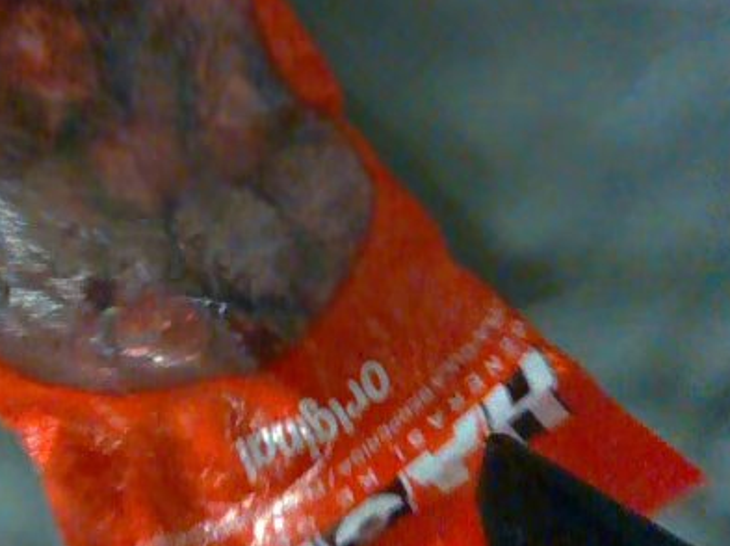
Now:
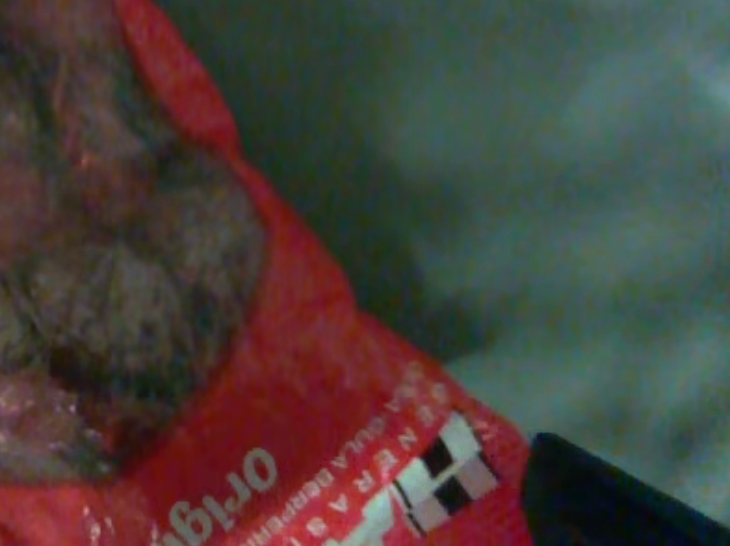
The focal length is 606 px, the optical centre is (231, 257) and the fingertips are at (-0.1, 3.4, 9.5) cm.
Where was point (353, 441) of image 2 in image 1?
[449, 363]
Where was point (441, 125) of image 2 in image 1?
[515, 104]
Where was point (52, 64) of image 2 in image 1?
[194, 39]
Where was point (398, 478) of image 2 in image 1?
[484, 401]
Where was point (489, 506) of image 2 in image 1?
[559, 435]
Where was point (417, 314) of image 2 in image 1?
[491, 265]
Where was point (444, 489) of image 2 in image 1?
[520, 419]
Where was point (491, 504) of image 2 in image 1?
[561, 433]
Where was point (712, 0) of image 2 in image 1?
out of view
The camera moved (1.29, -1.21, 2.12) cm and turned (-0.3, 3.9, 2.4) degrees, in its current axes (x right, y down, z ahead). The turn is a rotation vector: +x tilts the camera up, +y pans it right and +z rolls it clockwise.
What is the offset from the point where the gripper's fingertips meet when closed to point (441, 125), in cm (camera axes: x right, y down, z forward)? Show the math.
In image 1: (515, 104)
Lens distortion: small
Without the rotation = (515, 104) rotated by (0.3, -3.9, -2.4) degrees = (460, 94)
Disparity in y = 94 − 125 = -31 px
Pixels from centre = 94 − 257 = -163 px
Depth = (focal length × move down − pixels from centre × move ahead) / disparity = (606 × (-1.21) − (-163) × 2.12) / (-31) = (-733.26 − (-345.56)) / (-31) = -387.7 / (-31) = 12.5 cm
Right of the camera = (x − centre x) × depth / focal length = (441 − 231) × 12.5 / 606 = 4.3 cm
Down from the camera = (y − centre y) × depth / focal length = (125 − 257) × 12.5 / 606 = -2.7 cm
Offset = (right, down, depth) − fingertips = (4.3, -2.7, 12.5) − (-0.1, 3.4, 9.5) = (4.4, -6.1, 3.0) cm
Between the fingers? no
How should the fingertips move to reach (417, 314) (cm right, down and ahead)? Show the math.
In image 1: (491, 265)
Lens distortion: small
Without the rotation = (491, 265) rotated by (0.3, -3.9, -2.4) degrees = (444, 252)
Disparity in y = 252 − 314 = -62 px
Pixels from centre = 252 − 257 = -5 px
Depth = (focal length × move down − pixels from centre × move ahead) / disparity = (606 × (-1.21) − (-5) × 2.12) / (-62) = (-733.26 − (-10.6)) / (-62) = -722.66 / (-62) = 11.7 cm
Right of the camera = (x − centre x) × depth / focal length = (417 − 231) × 11.7 / 606 = 3.6 cm
Down from the camera = (y − centre y) × depth / focal length = (314 − 257) × 11.7 / 606 = 1.1 cm
Offset = (right, down, depth) − fingertips = (3.6, 1.1, 11.7) − (-0.1, 3.4, 9.5) = (3.7, -2.3, 2.2) cm
Between the fingers? no
